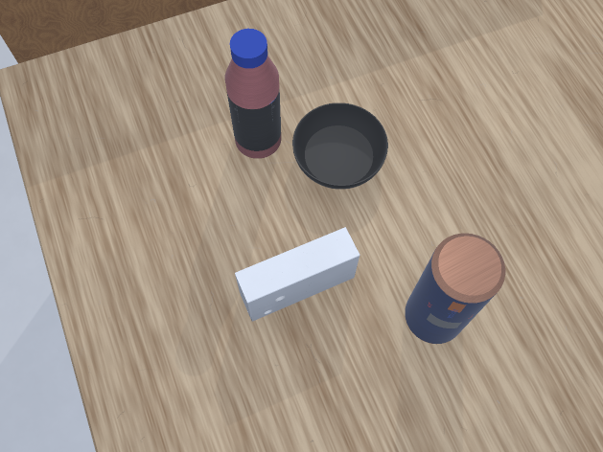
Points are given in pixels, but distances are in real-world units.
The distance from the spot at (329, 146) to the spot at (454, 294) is 24 cm.
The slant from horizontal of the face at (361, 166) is 0°.
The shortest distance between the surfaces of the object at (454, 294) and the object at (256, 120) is 20 cm.
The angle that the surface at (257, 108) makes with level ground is 90°.
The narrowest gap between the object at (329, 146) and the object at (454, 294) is 11 cm.
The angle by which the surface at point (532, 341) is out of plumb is 90°.
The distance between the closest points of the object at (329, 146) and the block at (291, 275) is 5 cm.
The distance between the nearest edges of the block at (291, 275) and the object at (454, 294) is 5 cm.
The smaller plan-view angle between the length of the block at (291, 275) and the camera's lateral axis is 24°.
